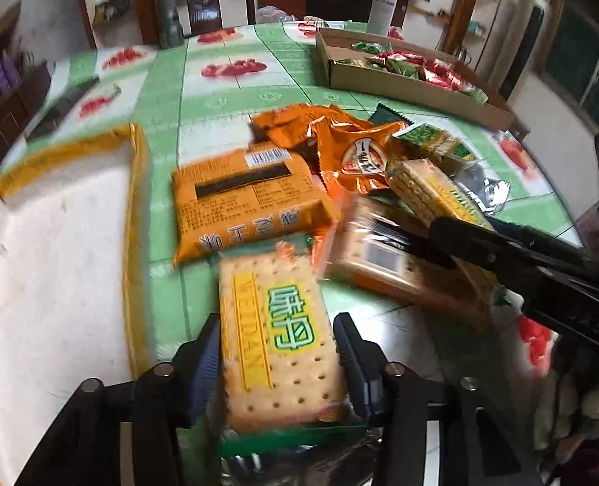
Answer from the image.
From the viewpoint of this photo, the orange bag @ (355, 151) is 187mm away.
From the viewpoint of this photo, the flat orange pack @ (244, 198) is 151mm away.
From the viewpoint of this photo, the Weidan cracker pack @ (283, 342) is 98mm away.
